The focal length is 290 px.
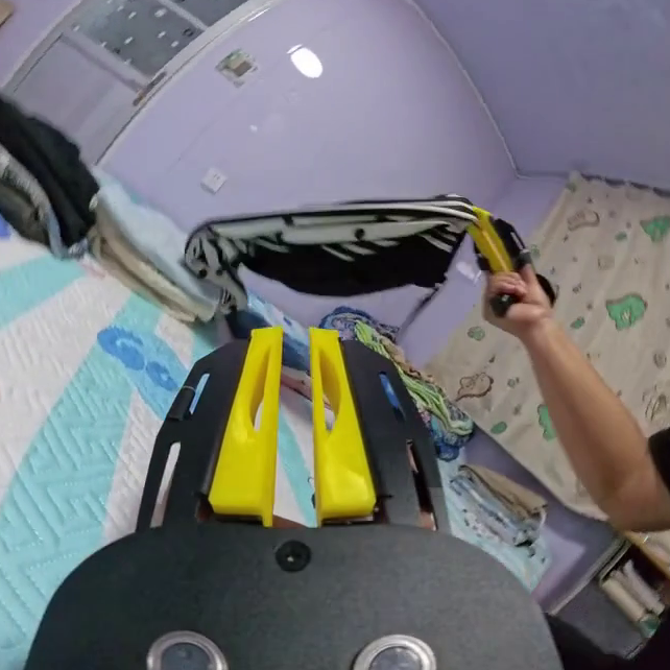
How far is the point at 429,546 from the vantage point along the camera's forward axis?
0.050 metres

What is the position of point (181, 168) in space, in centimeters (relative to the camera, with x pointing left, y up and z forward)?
(84.2, 94.0, 133.8)

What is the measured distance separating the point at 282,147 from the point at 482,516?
213.2 cm

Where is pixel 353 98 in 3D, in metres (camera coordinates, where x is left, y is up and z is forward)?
(-0.162, 1.533, 1.551)

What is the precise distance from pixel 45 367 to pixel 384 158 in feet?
7.046

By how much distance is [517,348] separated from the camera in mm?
1610

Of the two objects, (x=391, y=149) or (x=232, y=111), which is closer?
(x=232, y=111)

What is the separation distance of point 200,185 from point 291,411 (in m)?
1.447

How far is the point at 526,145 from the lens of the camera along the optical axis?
6.537ft

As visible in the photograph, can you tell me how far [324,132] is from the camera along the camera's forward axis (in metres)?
1.583

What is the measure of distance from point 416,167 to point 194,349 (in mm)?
2097

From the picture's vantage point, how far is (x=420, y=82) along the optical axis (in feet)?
5.426

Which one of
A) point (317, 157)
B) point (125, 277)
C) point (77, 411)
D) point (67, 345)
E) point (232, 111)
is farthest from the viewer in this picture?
point (317, 157)

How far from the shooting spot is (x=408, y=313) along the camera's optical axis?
239.9cm

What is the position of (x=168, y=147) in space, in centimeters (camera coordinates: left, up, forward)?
(90.0, 105.0, 125.9)

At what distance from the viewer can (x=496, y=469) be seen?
54.92 inches

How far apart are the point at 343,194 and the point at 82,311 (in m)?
1.799

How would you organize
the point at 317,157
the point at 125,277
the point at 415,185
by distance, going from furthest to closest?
the point at 415,185
the point at 317,157
the point at 125,277

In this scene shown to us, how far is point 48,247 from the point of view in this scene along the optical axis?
1.016 ft

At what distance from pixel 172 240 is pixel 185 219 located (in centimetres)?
108.9

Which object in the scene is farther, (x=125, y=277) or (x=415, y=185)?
(x=415, y=185)

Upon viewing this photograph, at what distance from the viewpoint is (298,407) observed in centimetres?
69.5

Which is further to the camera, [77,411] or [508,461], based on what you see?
[508,461]
